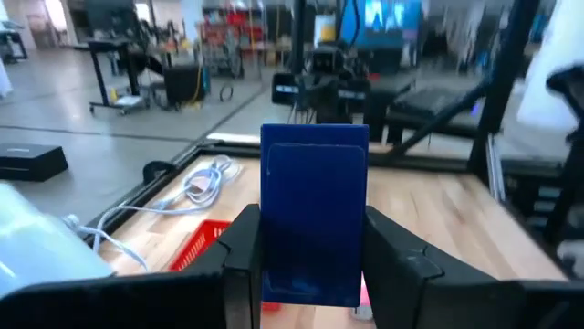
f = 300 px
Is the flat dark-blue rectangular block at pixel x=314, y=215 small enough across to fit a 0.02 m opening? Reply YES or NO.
NO
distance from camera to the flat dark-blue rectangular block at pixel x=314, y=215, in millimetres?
About 95 mm from the camera.
